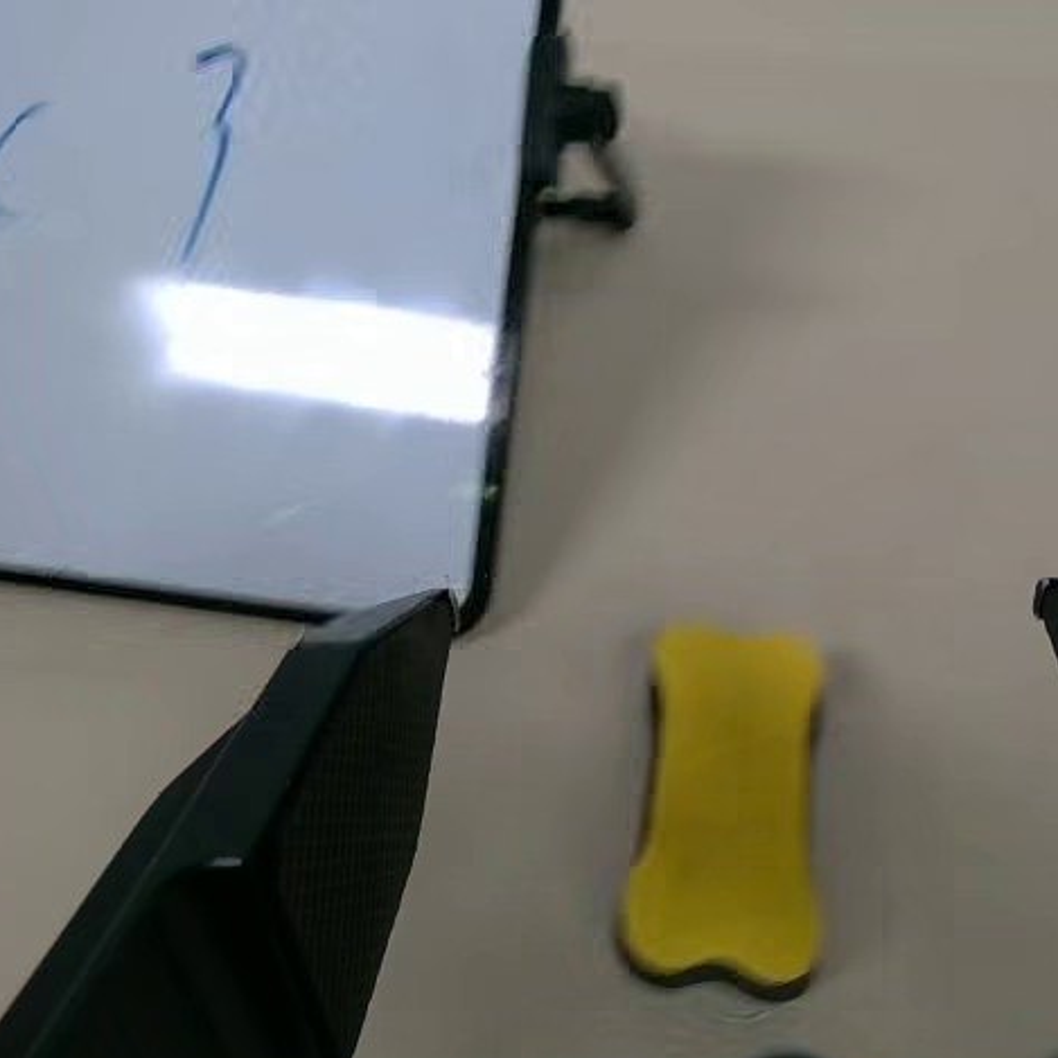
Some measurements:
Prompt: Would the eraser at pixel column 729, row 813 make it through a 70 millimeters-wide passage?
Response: yes

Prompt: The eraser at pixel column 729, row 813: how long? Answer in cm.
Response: 6.8 centimeters

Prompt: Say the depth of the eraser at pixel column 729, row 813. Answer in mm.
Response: 172 millimeters

